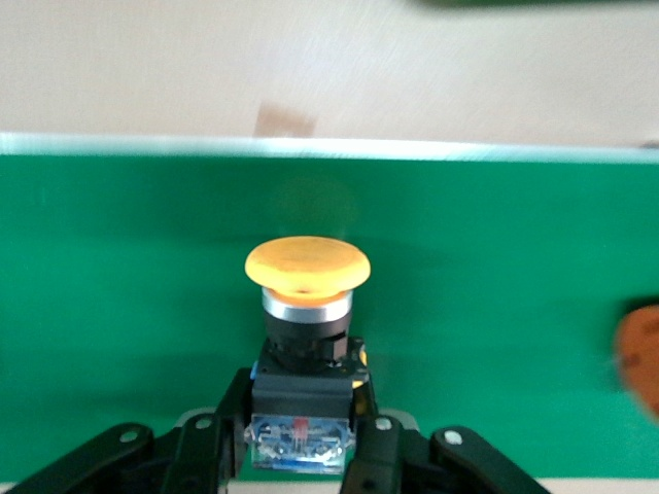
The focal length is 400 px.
(1) The yellow button @ (307, 270) less wide than 1.9 cm? Reply YES or NO.
Solution: NO.
(2) Let me know the depth of the yellow button @ (307, 270).
Solution: 12.4 cm.
